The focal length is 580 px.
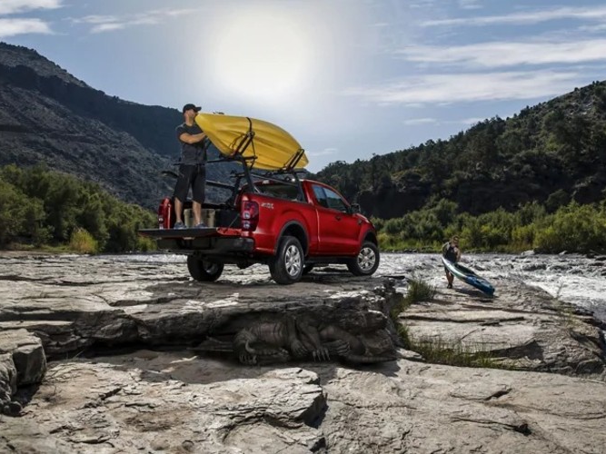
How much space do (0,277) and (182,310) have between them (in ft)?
10.1

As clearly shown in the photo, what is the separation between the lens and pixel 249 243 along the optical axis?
826cm

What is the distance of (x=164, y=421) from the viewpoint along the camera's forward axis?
4.36 metres

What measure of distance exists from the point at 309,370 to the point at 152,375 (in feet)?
5.95

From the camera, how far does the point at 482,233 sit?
5897cm

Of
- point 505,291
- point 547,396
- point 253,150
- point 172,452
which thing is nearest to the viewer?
point 172,452

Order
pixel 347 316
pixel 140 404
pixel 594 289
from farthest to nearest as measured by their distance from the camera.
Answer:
1. pixel 594 289
2. pixel 347 316
3. pixel 140 404

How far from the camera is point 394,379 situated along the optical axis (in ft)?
21.3

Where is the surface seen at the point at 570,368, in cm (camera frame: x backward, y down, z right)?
(-856, 211, 398)

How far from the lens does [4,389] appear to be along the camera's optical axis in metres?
4.33

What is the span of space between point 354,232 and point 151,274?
3905 mm

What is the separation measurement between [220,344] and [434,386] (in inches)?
96.0

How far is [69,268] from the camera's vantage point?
9612 mm

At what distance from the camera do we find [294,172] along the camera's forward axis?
1044 cm

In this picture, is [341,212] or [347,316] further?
[341,212]

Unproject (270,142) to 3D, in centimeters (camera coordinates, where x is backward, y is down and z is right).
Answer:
(-973, -142, -55)

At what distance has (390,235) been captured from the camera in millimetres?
71135

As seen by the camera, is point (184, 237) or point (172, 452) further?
point (184, 237)

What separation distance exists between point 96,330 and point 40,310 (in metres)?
0.65

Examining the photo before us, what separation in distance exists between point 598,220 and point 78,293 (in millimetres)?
47891

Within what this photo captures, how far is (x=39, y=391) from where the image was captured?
4863 millimetres

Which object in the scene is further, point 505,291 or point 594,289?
point 594,289

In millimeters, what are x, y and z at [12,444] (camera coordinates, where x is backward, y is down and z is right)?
(-3146, 1164, -1555)
